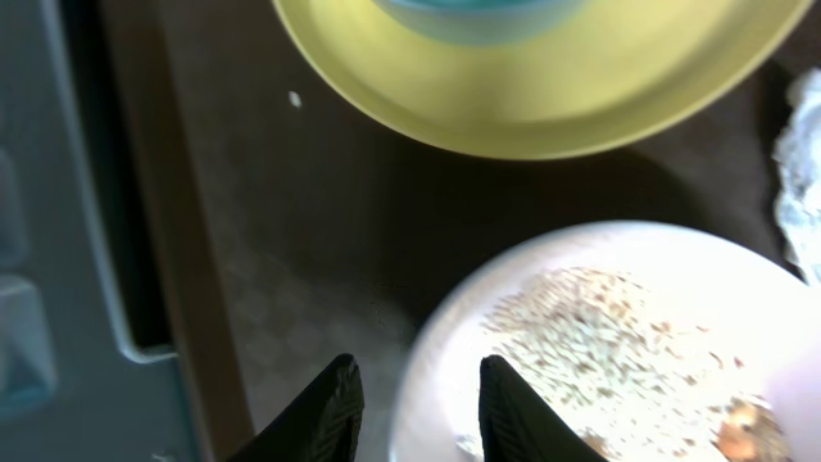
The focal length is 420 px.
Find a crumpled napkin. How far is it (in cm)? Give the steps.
Pixel: (802, 167)
Edge pixels: (796, 80), (796, 265)
Apparent size = 265 - 80 = 185 px
True size ~ 5.7 cm
Distance = focal length * true size / apparent size = 420 * 5.7 / 185 = 12.9 cm
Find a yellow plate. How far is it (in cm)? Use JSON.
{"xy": [539, 90], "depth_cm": 14.3}
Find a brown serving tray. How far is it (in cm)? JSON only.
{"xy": [175, 231], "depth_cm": 16.4}
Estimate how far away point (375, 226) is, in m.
0.156
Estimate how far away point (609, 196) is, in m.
0.144
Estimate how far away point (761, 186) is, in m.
0.137
